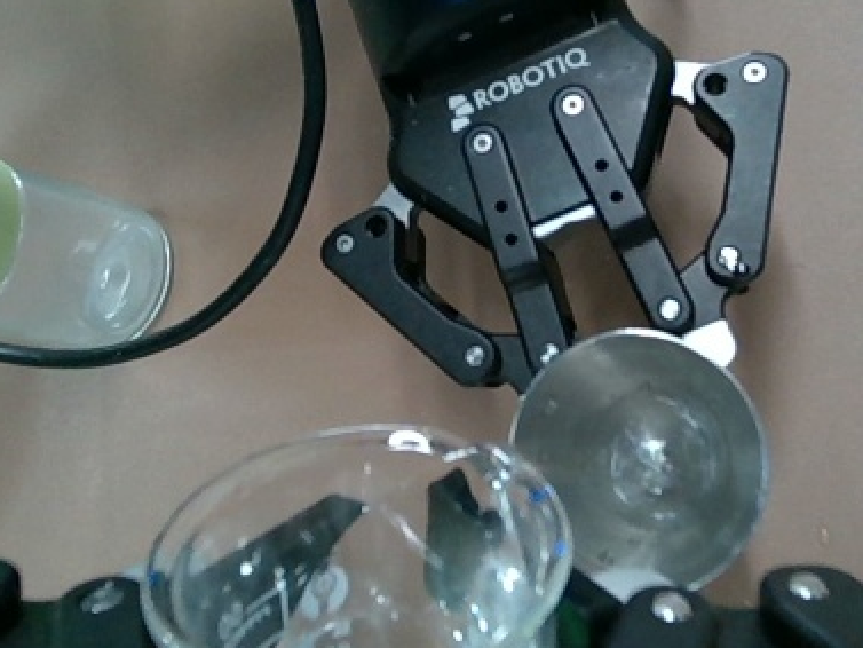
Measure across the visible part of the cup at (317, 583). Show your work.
Actual span ≈ 5.1 cm
Opposite edges: (145, 583), (564, 583)
Apparent span = 564 - 145 = 419 px
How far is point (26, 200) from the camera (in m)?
0.375
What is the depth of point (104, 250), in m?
0.403
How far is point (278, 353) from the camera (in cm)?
37.4
